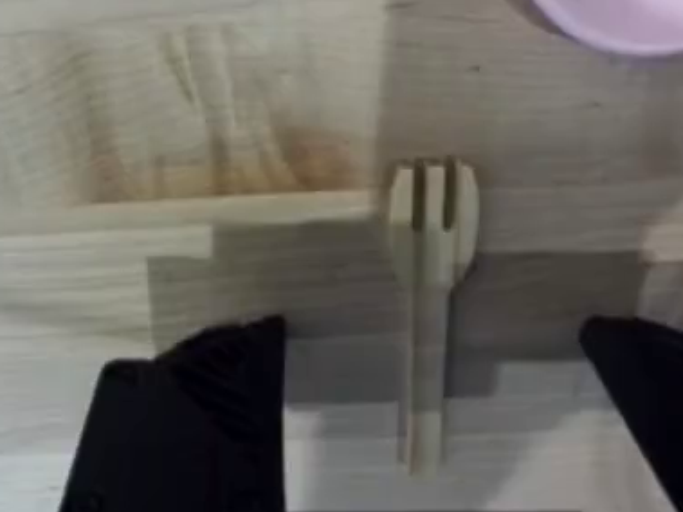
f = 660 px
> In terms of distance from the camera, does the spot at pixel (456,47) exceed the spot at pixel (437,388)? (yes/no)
No.
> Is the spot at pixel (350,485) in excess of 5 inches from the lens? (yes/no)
Yes.
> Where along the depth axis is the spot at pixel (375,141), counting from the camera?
~7.1 inches.
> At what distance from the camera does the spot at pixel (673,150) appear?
~7.5 inches.
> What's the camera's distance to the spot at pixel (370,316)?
~8.1 inches.
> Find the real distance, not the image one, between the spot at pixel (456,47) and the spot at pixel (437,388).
~4.2 inches.
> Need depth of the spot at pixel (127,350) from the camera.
~8.0 inches.
